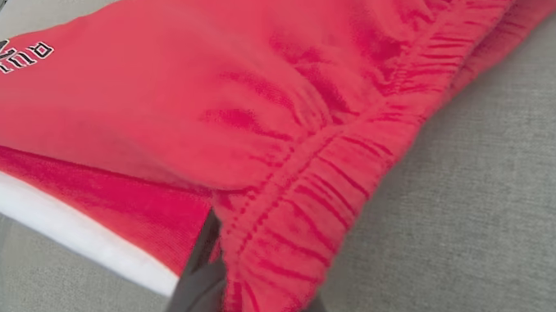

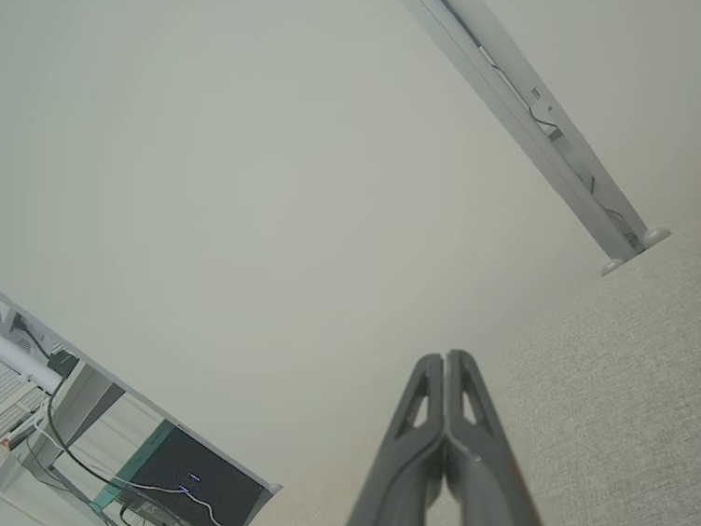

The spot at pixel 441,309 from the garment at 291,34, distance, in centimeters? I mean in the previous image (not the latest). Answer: ~11.8 cm
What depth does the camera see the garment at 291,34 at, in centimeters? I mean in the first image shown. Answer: ~16.8 cm
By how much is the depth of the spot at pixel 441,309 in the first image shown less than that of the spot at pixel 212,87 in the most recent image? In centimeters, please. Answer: 60.7 cm
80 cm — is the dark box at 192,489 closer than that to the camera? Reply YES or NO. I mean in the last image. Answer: NO
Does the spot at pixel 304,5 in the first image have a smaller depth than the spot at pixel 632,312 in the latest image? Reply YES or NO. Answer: YES
